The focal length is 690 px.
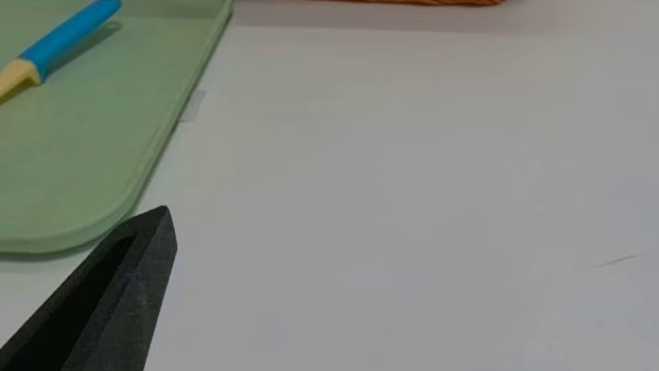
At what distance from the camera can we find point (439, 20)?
44.5 centimetres

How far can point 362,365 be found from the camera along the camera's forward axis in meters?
0.226

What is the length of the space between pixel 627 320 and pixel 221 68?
0.258 m

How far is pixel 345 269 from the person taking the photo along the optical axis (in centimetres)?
26.4

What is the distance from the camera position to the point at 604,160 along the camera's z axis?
12.52 inches

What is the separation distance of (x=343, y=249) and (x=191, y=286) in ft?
0.197

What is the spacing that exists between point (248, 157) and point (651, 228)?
18.0 cm

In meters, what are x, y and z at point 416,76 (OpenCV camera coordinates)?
(0.049, -0.059, 0.386)

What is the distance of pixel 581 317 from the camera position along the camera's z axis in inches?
9.42

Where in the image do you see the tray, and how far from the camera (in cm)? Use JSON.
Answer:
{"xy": [96, 148], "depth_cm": 33.2}

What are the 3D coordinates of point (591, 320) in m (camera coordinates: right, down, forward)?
(0.094, 0.048, 0.238)

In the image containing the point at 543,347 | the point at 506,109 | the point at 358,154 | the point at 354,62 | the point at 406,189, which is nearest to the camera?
the point at 543,347

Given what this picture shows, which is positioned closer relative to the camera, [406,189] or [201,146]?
[406,189]

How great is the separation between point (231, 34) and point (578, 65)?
0.206 meters

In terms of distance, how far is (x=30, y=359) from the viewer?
0.085 meters

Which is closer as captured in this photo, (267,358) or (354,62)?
(267,358)

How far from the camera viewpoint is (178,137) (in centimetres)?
34.3

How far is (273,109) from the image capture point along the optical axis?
0.361m
